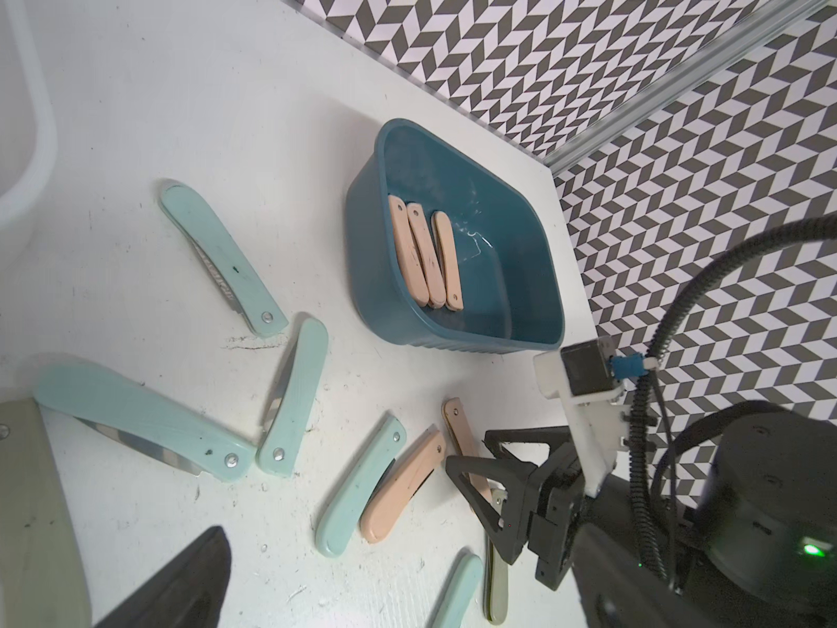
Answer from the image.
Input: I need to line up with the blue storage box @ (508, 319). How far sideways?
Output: 14.9cm right.
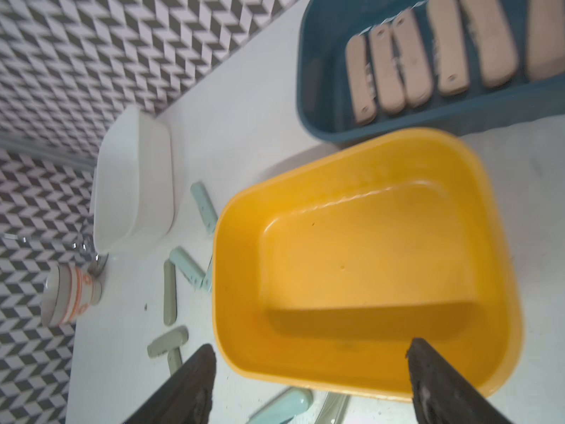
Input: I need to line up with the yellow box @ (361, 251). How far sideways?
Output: 6.4cm right.
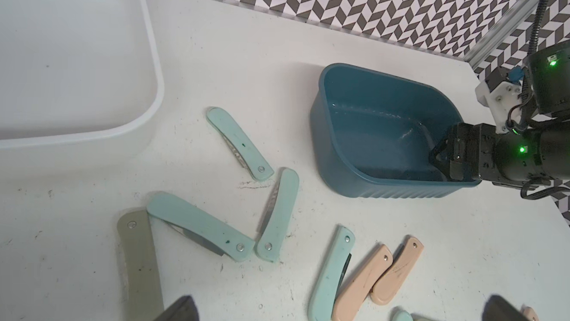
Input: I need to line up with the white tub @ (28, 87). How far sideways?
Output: 26.7cm left.
